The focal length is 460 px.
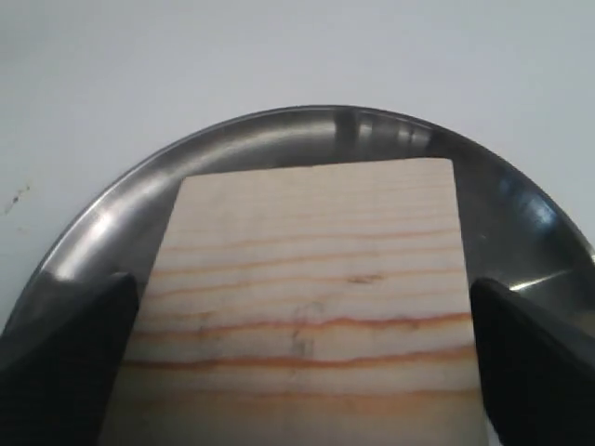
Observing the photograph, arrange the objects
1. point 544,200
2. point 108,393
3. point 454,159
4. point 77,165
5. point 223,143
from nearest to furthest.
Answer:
point 108,393, point 544,200, point 454,159, point 223,143, point 77,165

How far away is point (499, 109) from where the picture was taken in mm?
249

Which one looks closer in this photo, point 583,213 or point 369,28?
point 583,213

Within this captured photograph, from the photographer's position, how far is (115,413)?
9.4 cm

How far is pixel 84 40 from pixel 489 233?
1.036 ft

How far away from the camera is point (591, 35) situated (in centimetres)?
26.4

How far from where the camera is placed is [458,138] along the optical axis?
0.733 feet

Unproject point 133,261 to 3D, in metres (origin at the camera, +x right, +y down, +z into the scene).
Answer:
(-0.082, 0.028, 0.231)

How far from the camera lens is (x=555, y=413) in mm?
83

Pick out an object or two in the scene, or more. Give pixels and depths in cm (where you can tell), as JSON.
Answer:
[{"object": "steel plate", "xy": [280, 139], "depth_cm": 24.6}, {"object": "pale wooden cube", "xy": [307, 280]}]

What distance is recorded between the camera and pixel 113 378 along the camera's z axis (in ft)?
0.347

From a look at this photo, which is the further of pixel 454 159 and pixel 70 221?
pixel 70 221

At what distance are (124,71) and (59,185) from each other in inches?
3.79

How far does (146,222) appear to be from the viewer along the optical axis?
0.786 ft

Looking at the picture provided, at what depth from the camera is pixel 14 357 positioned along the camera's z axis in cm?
7.5

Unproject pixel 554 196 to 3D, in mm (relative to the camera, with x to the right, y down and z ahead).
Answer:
(121, -4, 217)

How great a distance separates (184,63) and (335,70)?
0.105m

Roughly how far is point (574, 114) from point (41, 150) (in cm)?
30.9
